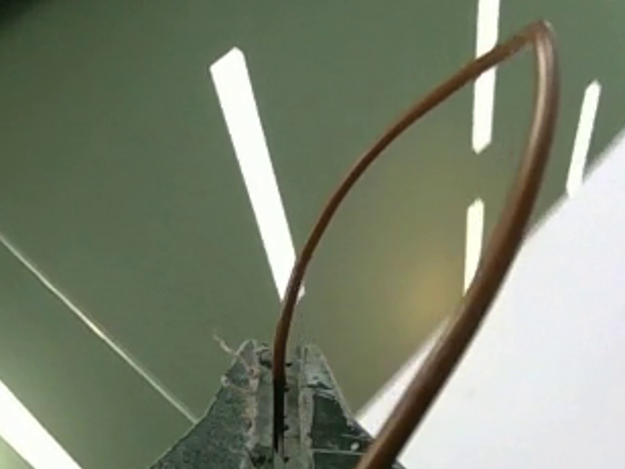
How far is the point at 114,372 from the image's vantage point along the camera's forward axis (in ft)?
3.033

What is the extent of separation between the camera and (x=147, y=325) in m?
0.959

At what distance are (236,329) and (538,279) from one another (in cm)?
32.8

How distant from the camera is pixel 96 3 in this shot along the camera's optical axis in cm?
129.8

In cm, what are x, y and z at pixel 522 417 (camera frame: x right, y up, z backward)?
(17.4, -15.2, -73.0)

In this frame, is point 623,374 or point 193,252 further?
point 193,252

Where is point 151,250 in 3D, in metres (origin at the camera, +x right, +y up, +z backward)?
(-0.189, -0.019, -1.020)

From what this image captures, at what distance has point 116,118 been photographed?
3.785ft

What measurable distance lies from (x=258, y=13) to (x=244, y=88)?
149mm

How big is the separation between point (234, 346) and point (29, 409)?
0.225 m

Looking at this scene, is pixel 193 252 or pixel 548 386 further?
pixel 193 252

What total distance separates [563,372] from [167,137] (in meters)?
0.600

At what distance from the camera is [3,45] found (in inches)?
49.56

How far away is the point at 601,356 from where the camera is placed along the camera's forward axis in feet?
2.478

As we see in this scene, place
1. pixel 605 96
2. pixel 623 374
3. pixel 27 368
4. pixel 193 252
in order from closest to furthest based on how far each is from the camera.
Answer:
pixel 623 374, pixel 27 368, pixel 193 252, pixel 605 96

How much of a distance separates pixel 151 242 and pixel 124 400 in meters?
0.206

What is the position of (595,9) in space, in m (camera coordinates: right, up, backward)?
(0.379, 0.302, -1.195)

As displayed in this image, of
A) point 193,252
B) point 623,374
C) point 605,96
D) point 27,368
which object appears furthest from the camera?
point 605,96

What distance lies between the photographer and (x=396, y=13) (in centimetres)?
122.6

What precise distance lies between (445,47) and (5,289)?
642 mm

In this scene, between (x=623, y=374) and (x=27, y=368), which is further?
(x=27, y=368)

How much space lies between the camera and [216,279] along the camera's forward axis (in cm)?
98.9

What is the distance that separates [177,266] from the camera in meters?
1.004
